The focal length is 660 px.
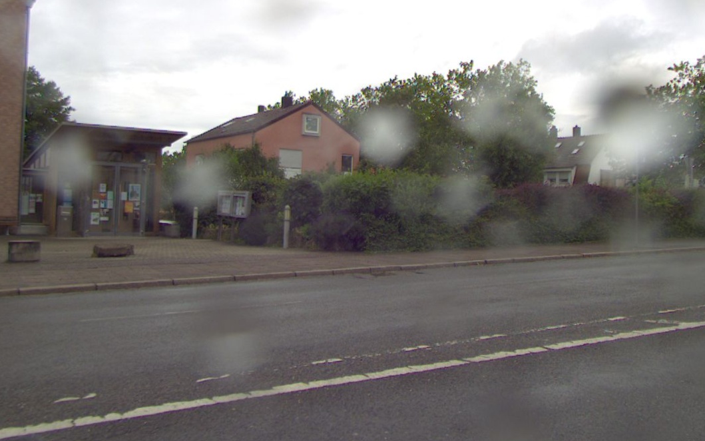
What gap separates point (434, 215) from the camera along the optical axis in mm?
18477

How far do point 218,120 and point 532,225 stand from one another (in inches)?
1679

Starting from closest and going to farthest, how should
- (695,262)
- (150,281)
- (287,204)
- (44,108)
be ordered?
(150,281)
(695,262)
(287,204)
(44,108)

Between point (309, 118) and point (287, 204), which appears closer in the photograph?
point (287, 204)

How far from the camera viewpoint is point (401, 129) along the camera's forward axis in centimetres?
4673

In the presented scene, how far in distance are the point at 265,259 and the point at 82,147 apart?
14.5 m

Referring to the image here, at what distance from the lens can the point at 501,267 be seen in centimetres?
1323

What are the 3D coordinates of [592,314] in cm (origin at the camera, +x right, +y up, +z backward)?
(275, -103, -770)

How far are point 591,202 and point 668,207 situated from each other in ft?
14.7

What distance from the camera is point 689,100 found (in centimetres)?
4515

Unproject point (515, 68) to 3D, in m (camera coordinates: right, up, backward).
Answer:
(15.92, 14.31, -63.92)

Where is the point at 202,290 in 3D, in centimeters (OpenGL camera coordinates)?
(-224, -99, -979)

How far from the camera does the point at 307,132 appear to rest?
49.1m

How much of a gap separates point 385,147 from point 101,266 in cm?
3422

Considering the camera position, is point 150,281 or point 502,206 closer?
point 150,281

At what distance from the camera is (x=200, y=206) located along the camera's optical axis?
25.1m

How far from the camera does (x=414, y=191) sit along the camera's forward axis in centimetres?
1832

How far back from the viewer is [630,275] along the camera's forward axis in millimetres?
11597

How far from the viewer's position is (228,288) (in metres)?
10.1

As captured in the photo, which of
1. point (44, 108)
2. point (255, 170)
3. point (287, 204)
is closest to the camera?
point (287, 204)

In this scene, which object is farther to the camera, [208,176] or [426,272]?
[208,176]

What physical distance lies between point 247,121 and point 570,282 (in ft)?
132

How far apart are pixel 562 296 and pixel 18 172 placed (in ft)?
71.2
